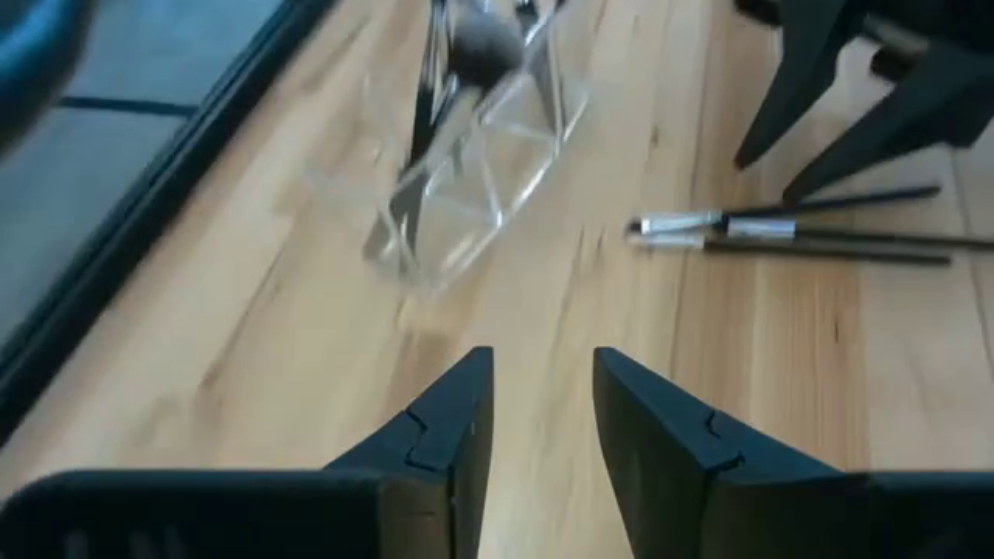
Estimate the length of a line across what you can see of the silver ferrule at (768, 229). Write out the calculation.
Real span ≈ 3.2 cm
Edges: (727, 229), (795, 229)
Span in the image = 795 − 727 = 68 px
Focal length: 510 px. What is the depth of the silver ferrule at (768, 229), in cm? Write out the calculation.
Distance from the camera = focal length × real span / span in the image = 510 × 3.2 / 68 = 24.0 cm
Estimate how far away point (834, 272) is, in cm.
23.3
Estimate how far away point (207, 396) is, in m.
0.260
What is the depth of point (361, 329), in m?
0.264
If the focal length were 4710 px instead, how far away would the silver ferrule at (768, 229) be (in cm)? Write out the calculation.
Distance from the camera = focal length × real span / span in the image = 4710 × 3.2 / 68 = 221.6 cm
